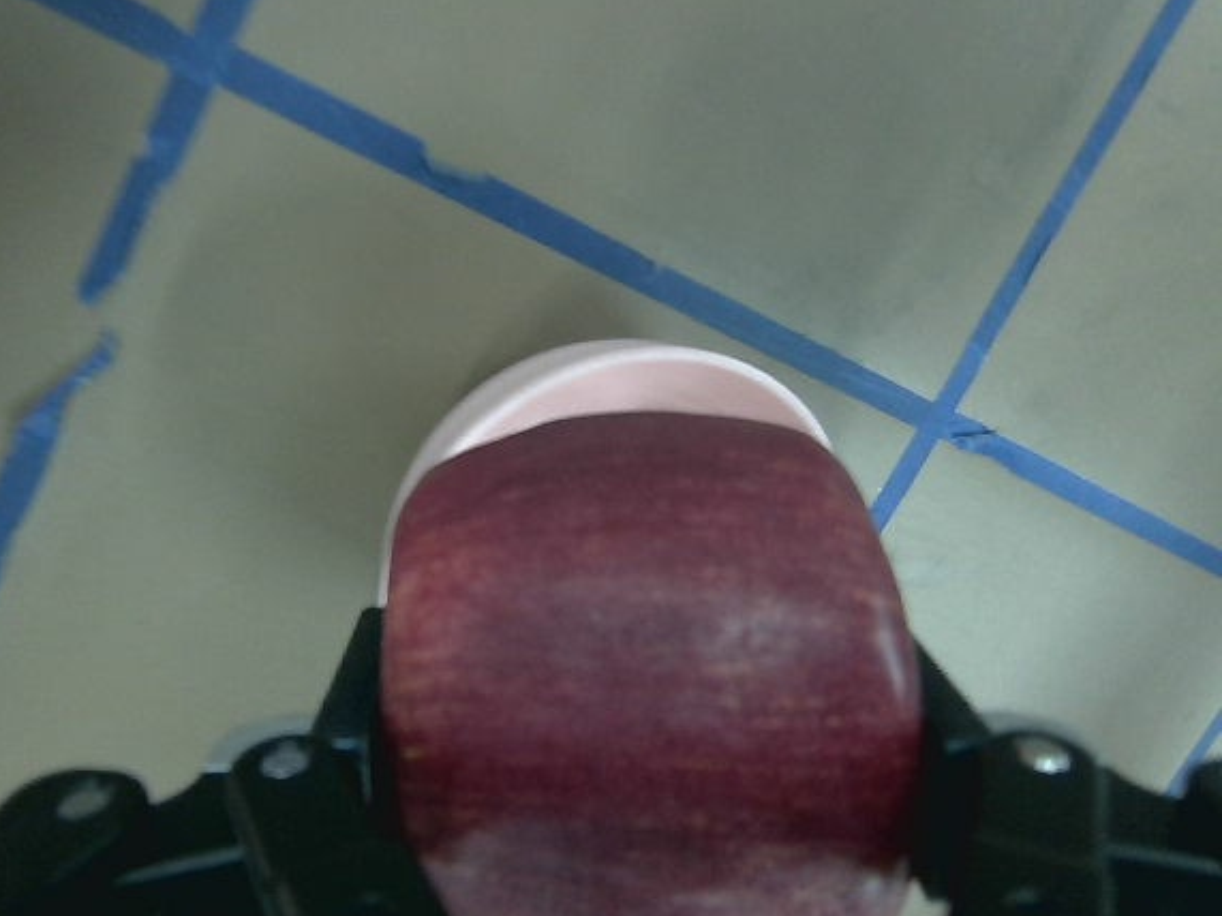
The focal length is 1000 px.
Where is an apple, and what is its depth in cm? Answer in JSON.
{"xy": [653, 707], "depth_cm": 12.0}
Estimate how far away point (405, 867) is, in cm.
8.1
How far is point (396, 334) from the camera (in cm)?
26.0
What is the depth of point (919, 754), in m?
0.119
